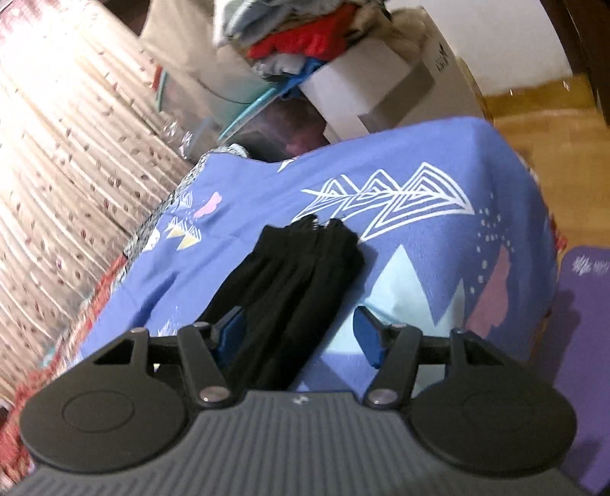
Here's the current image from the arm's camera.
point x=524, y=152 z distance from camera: 74.2 cm
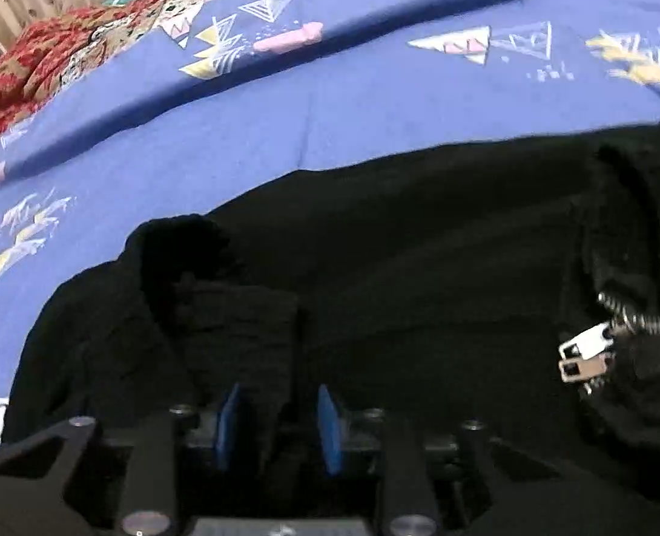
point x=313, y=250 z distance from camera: 18.5 cm
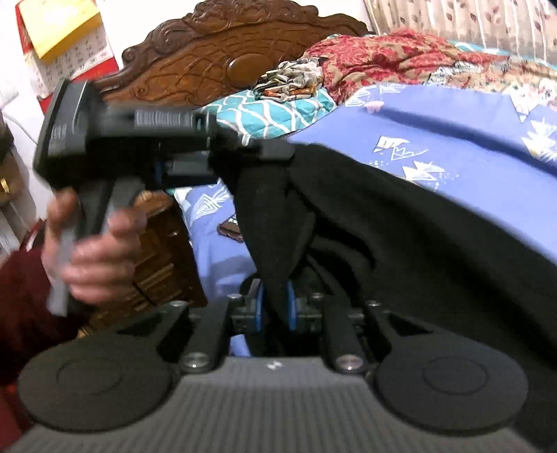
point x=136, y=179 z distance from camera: 15.2 cm
